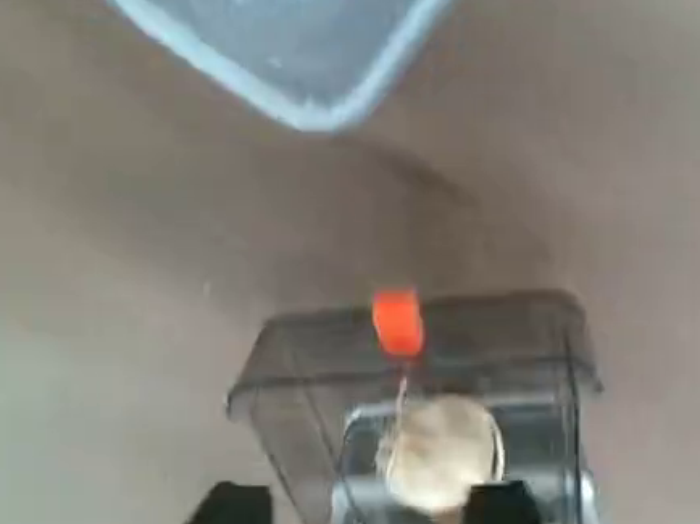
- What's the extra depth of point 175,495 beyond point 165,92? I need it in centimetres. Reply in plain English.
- 16.8 centimeters more distance.
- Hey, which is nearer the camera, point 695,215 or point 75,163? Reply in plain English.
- It's point 695,215.
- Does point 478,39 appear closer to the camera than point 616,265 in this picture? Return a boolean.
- True
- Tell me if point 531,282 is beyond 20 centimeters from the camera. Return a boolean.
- True
